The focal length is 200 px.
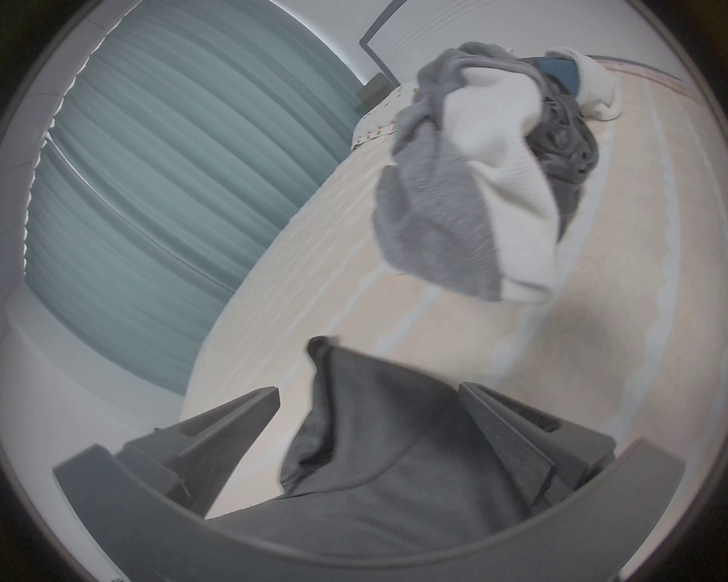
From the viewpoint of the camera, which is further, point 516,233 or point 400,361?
point 400,361

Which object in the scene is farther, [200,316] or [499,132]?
[200,316]

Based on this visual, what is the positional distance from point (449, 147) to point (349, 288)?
0.18 m

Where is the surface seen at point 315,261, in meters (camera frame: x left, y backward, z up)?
(0.093, -0.368, 0.057)

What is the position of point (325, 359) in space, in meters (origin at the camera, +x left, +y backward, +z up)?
(0.038, -0.183, -0.066)

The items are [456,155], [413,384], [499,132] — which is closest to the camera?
[499,132]

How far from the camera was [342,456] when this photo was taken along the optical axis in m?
0.12

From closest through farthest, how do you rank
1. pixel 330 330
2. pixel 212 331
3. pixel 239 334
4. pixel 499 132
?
1. pixel 499 132
2. pixel 330 330
3. pixel 239 334
4. pixel 212 331

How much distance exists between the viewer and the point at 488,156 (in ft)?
0.27

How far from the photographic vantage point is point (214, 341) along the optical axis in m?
0.79

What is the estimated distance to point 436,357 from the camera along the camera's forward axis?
0.420 feet

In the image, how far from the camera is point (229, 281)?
1.27 m

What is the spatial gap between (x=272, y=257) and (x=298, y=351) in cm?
57.3

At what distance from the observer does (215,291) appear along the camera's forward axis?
125.4 cm

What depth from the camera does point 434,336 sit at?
5.41 inches

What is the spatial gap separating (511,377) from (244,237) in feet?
4.81

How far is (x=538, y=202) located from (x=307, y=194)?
1.36m

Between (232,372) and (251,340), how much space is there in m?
0.10

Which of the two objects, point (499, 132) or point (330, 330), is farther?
point (330, 330)

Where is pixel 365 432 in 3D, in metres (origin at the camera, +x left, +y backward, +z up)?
(-0.001, -0.118, -0.097)

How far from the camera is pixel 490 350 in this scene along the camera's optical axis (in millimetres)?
107

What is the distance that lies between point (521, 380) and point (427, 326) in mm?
75

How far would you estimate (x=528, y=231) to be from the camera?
3.50 inches
